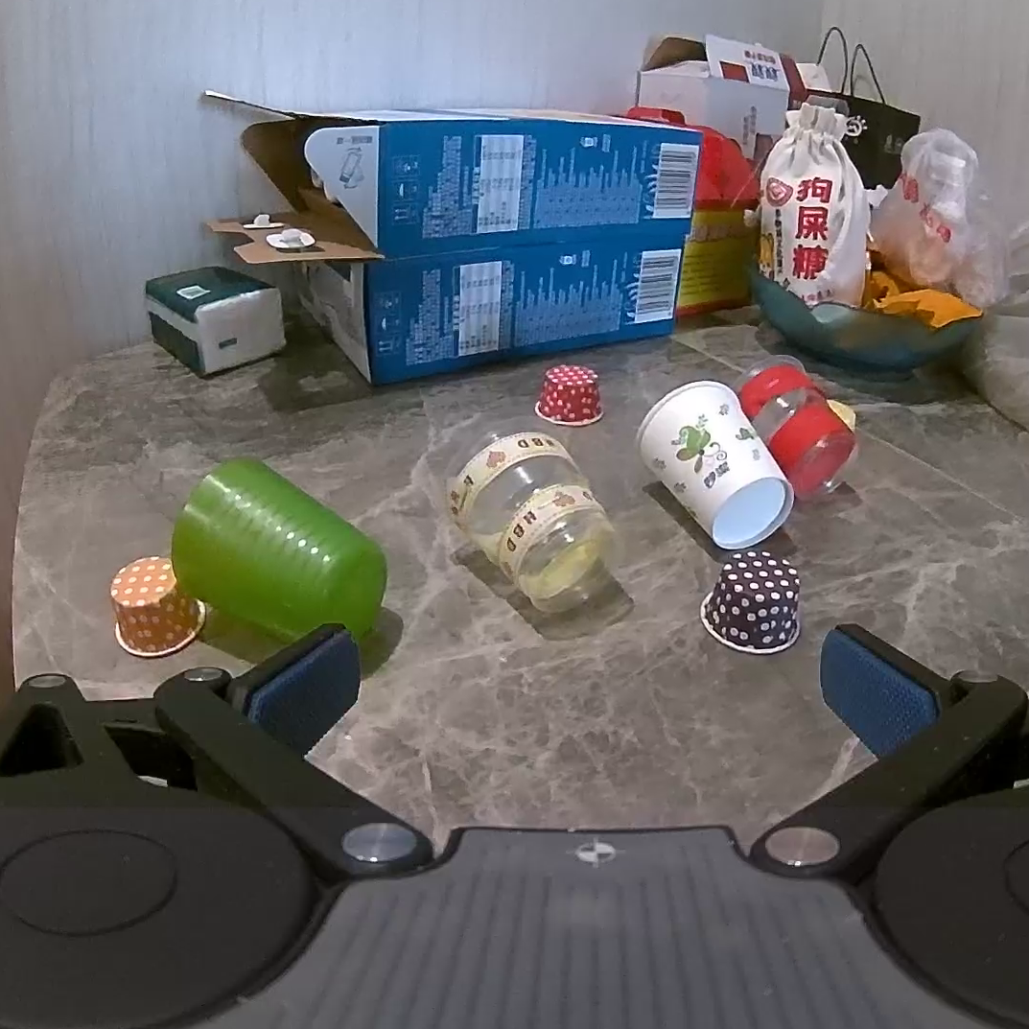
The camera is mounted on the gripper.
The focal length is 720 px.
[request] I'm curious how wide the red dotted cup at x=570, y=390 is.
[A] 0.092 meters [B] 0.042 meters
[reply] B
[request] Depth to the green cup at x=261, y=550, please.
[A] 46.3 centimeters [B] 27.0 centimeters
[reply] B
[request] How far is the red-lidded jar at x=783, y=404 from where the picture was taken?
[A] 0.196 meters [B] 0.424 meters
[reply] B
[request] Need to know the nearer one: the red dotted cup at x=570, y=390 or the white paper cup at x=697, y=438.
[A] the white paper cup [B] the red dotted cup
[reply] A
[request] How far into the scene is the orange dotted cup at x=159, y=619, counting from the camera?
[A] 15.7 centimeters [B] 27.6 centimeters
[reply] B
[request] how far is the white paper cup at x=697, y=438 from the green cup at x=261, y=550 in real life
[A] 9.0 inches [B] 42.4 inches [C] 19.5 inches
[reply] A
